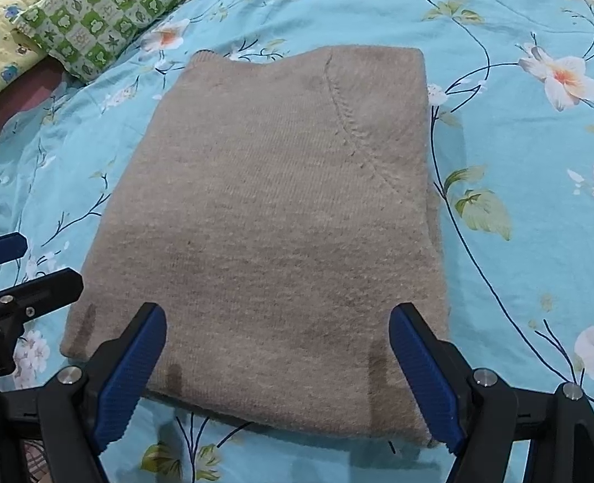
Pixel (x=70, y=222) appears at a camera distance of 262 mm.
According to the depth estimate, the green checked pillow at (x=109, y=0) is 412 mm from the camera.
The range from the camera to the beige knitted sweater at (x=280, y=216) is 169 mm.
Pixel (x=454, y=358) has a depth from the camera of 81 mm.
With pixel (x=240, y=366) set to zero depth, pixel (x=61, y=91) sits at 312 mm.
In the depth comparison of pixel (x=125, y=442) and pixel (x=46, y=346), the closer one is pixel (x=125, y=442).
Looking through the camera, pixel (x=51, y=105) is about 432 mm away.
